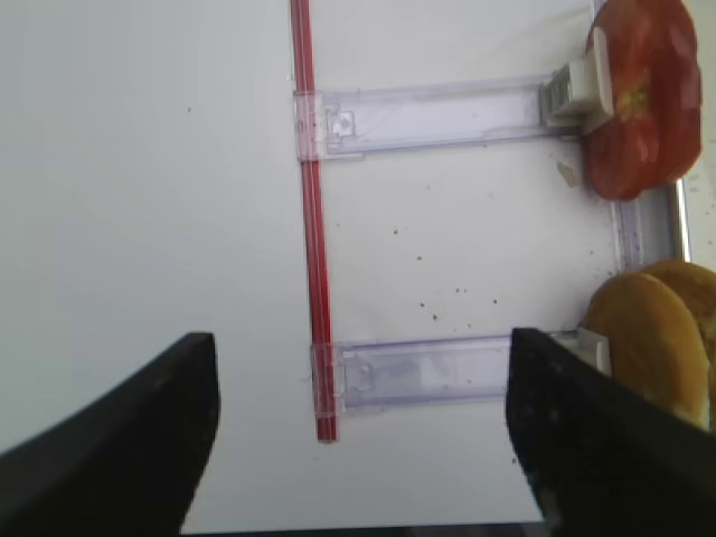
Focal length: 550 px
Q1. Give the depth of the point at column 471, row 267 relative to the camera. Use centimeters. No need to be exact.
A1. 30

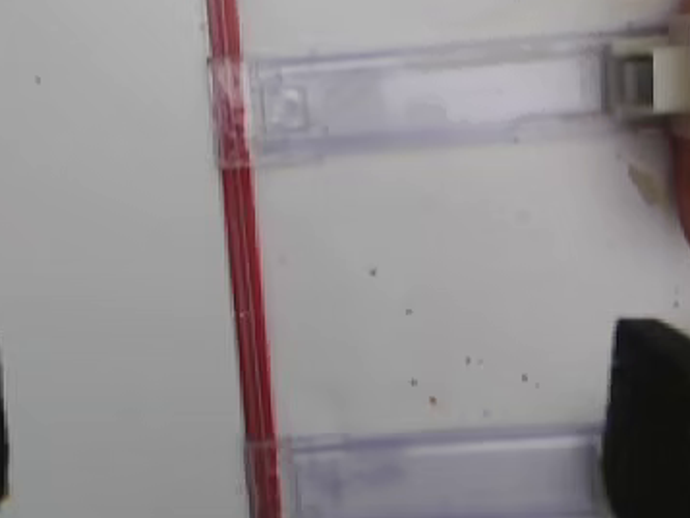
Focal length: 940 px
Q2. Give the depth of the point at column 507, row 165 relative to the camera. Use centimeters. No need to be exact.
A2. 33

